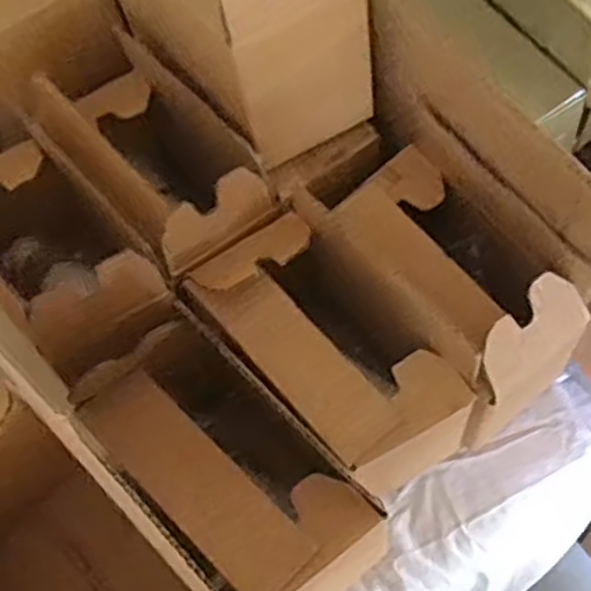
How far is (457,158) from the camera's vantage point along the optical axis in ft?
1.676

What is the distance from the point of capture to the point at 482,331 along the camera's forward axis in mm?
456

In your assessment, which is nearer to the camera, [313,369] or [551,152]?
[551,152]

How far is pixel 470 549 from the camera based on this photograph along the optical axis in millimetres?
540

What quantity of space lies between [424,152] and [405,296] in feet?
0.420

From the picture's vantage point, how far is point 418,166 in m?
0.547

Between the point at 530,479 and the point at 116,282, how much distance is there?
1.069 ft

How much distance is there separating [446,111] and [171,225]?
190mm

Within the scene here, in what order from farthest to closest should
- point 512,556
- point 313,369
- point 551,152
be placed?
point 512,556 → point 313,369 → point 551,152

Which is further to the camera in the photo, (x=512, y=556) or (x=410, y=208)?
(x=512, y=556)

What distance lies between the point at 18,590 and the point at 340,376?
26.3 centimetres

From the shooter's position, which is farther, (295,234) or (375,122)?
(375,122)

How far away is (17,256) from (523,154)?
0.416 meters

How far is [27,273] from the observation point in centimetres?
66.2

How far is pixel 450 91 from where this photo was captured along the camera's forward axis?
491mm

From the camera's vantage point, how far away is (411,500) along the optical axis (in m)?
0.559

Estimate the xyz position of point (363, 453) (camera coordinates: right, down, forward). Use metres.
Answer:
(0.041, 0.095, 0.458)

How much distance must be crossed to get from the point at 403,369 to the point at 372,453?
5.9 cm

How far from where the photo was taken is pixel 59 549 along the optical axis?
536 mm

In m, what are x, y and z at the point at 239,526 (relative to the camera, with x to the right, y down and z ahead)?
(-0.032, 0.133, 0.438)

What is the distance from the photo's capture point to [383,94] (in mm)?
549

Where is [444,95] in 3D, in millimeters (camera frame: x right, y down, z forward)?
(95, -125, 496)

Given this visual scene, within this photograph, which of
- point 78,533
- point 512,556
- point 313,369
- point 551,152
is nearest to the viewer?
point 551,152
